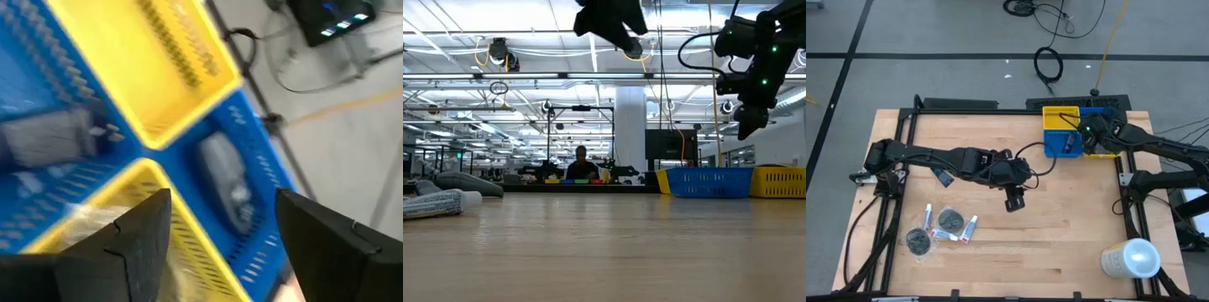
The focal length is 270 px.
How far to the side of the end effector does the blurred grey bottle at pixel column 230, row 189 lie in inches? Leave out the unit. Use signs: + is right.
0.7
tcp to the blurred grey bottle at pixel column 230, row 189 along the approach axis, how far
Use inches. Leave out the unit.
4.6
